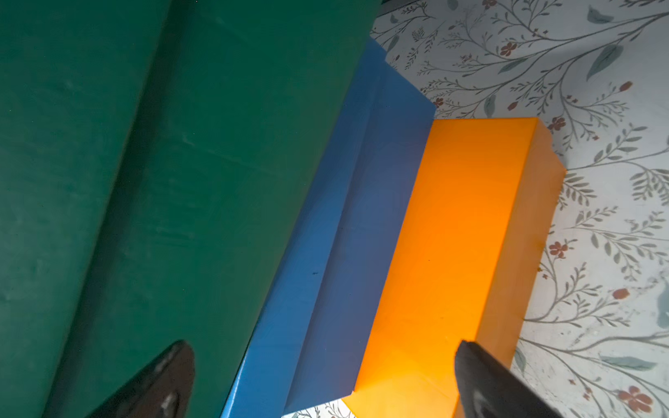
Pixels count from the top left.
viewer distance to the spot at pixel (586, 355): 233 millimeters
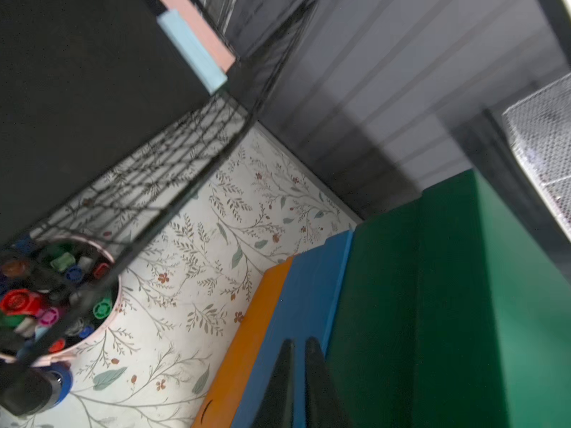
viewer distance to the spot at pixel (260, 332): 306 millimeters
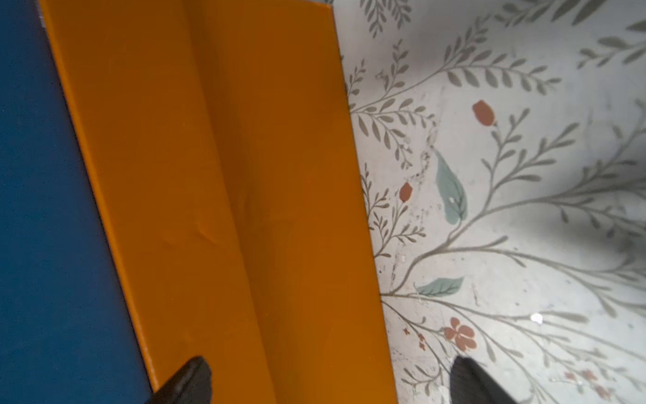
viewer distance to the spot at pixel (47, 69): 116 millimeters
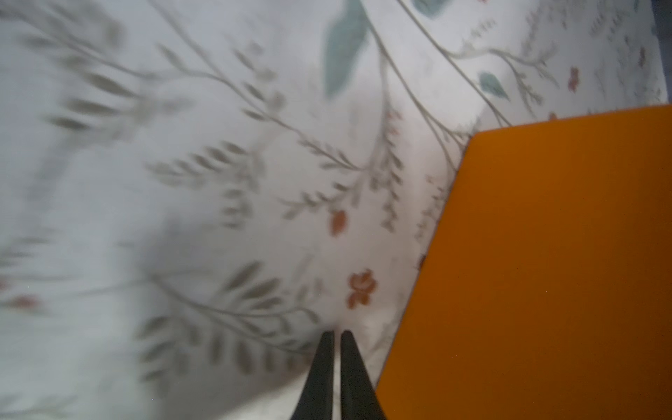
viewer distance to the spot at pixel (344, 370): 73 millimeters
